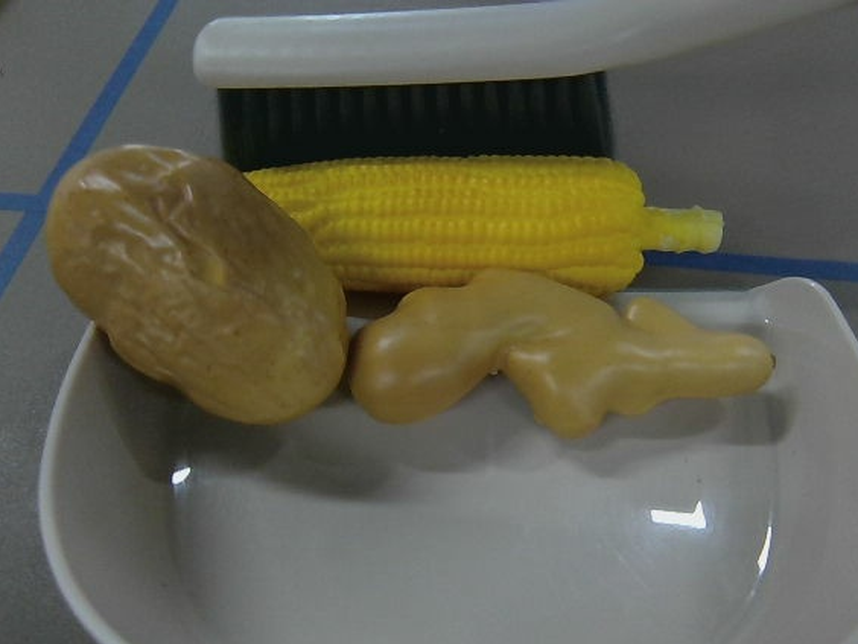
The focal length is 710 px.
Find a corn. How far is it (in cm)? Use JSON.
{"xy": [397, 224], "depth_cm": 22.9}
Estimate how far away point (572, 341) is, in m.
0.216
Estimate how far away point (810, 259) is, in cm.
28.4
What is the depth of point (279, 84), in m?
0.225
